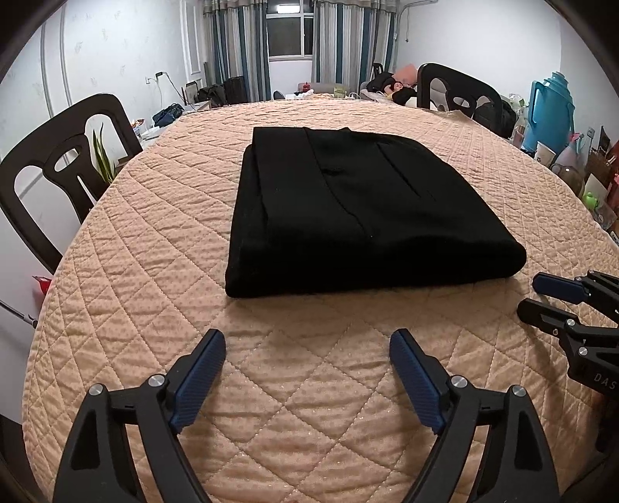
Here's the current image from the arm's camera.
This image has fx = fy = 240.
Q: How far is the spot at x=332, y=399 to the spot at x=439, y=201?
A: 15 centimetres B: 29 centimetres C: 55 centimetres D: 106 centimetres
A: A
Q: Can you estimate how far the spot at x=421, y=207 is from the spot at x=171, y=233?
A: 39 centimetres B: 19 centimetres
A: B
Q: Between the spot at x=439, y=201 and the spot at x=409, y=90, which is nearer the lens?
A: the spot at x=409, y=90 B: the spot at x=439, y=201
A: B
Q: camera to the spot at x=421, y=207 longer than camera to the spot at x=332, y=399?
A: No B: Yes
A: B
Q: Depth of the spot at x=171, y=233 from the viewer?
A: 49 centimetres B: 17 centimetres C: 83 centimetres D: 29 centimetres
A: B
